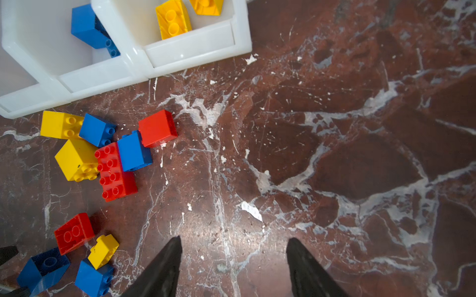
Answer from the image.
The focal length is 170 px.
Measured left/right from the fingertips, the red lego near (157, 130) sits 9 centimetres left.
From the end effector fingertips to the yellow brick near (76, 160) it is 22 centimetres.
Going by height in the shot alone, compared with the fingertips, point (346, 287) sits lower.
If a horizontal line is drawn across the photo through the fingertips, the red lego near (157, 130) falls above it.
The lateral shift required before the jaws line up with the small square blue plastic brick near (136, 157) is 11 centimetres left.
